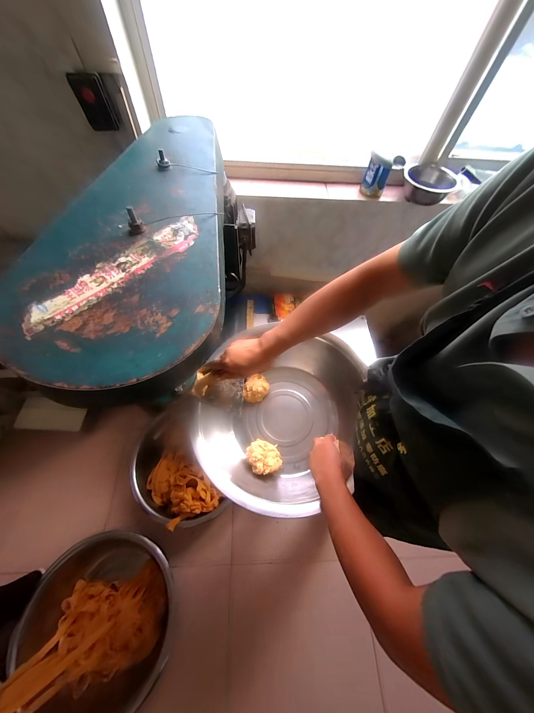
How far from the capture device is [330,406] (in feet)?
2.415

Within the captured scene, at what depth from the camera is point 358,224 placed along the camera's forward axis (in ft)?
3.161

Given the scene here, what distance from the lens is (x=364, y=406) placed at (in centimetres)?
44.3

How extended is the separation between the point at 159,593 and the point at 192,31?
67.24 inches

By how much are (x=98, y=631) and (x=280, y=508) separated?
1.049 metres

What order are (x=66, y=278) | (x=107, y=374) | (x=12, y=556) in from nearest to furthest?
(x=107, y=374) < (x=66, y=278) < (x=12, y=556)

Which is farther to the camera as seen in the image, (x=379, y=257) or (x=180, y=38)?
(x=180, y=38)

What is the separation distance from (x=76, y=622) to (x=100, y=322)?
4.395ft

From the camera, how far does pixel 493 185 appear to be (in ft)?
0.816

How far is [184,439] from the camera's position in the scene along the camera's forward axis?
132.7cm

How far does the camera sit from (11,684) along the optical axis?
82.8cm

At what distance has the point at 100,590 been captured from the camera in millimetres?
1007

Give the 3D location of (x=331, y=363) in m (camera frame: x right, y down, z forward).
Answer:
(0.181, 0.018, 0.688)

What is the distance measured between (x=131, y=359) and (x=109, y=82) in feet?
2.572

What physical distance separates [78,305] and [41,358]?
0.085 m

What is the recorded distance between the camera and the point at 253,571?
3.597 ft

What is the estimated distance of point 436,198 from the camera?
86.5cm

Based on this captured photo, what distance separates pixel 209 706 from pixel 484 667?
4.939 feet

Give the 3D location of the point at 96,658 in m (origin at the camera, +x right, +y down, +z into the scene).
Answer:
(-0.621, 1.097, 0.894)

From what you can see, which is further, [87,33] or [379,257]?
[87,33]

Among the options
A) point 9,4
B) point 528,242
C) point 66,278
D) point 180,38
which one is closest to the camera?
point 528,242

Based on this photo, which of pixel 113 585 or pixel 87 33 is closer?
pixel 87 33

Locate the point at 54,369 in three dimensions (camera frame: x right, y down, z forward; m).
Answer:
(-0.245, 0.015, 0.284)
